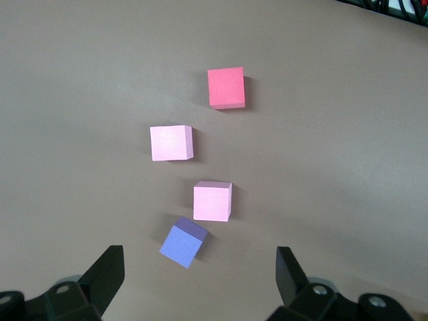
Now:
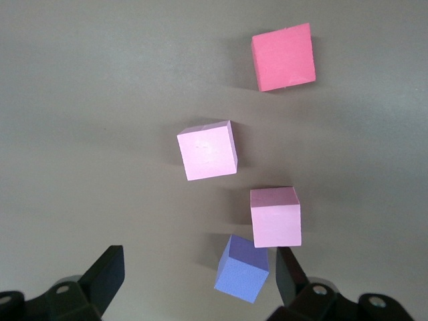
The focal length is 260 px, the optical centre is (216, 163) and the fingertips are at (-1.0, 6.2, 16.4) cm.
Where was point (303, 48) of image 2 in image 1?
[238, 81]
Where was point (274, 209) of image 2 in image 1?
[211, 190]
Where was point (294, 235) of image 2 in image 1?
[222, 212]
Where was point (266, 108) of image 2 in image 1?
[217, 121]
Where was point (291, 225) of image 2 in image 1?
[221, 204]
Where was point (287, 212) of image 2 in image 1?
[219, 194]
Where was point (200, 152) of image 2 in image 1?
[164, 141]
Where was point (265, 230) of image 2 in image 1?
[202, 206]
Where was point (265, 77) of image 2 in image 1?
[213, 96]
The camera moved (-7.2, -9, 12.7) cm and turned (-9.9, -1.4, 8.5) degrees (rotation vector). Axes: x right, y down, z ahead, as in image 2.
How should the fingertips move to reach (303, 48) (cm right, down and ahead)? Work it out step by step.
Same point in image 1: (238, 81)
Lens distortion: small
Corrected for the turn = (238, 81) rotated by (9.9, 1.4, -8.5) degrees = (229, 25)
Shift in x = 229 − 303 = -74 px
Pixels from centre = 229 − 216 = 13 px
Depth = (focal length × move right − pixels from centre × move ahead) / shift = (260 × (-7.2) − 13 × 12.7) / (-74) = (-1872 − 165.1) / (-74) = -2037.1 / (-74) = 27.5 cm
Right of the camera = (x − centre x) × depth / focal length = (303 − 216) × 27.5 / 260 = 9.2 cm
Down from the camera = (y − centre y) × depth / focal length = (48 − 163) × 27.5 / 260 = -12.2 cm
Offset = (right, down, depth) − fingertips = (9.2, -12.2, 27.5) − (-1.0, 6.2, 16.4) = (10.2, -18.4, 11.1) cm
Between the fingers? no
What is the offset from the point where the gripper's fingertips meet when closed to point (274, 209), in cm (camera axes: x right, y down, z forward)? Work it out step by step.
Same point in image 1: (211, 190)
Lens distortion: small
Corrected for the turn = (211, 190) rotated by (9.9, 1.4, -8.5) degrees = (218, 145)
Shift in y = 145 − 209 = -64 px
Pixels from centre = 145 − 163 = -18 px
Depth = (focal length × move down − pixels from centre × move ahead) / shift = (260 × (-9) − (-18) × 12.7) / (-64) = (-2340 − (-228.6)) / (-64) = -2111.4 / (-64) = 33.0 cm
Right of the camera = (x − centre x) × depth / focal length = (274 − 216) × 33.0 / 260 = 7.4 cm
Down from the camera = (y − centre y) × depth / focal length = (209 − 163) × 33.0 / 260 = 5.8 cm
Offset = (right, down, depth) − fingertips = (7.4, 5.8, 33.0) − (-1.0, 6.2, 16.4) = (8.4, -0.4, 16.6) cm
Between the fingers? no
